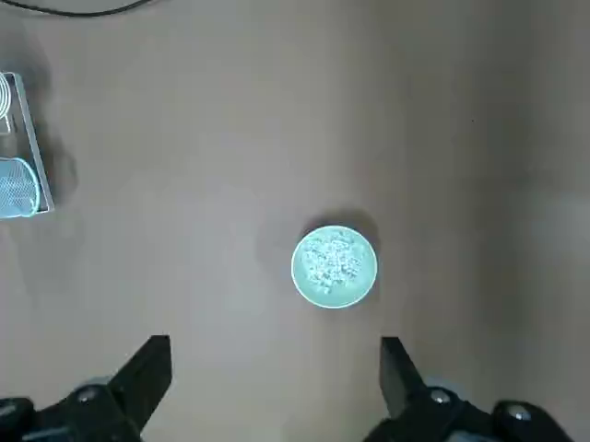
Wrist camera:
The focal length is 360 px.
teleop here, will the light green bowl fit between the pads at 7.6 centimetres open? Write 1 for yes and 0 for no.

0

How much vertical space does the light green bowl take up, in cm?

4.2

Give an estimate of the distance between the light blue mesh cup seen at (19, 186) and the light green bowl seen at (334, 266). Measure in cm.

53.3

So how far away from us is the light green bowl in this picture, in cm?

59.7

